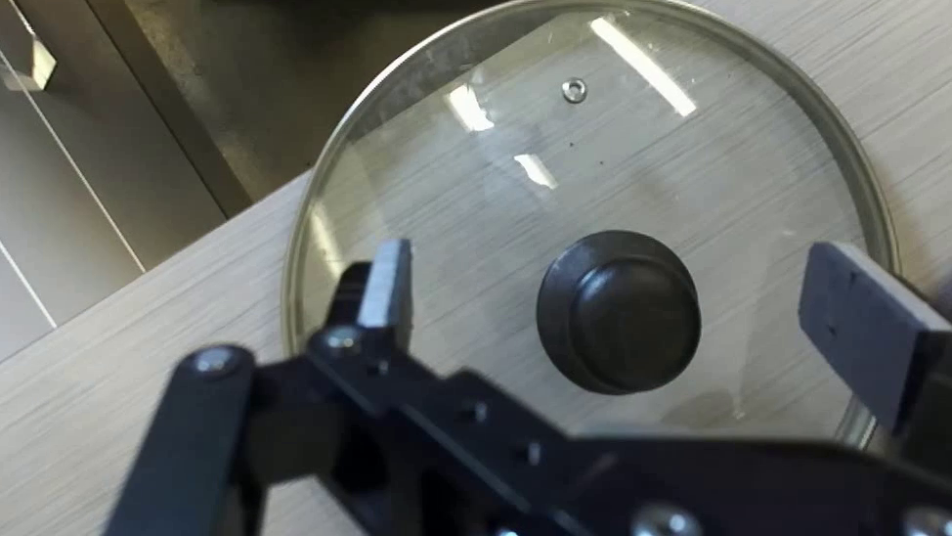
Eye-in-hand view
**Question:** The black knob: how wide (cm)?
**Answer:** 5.8 centimeters

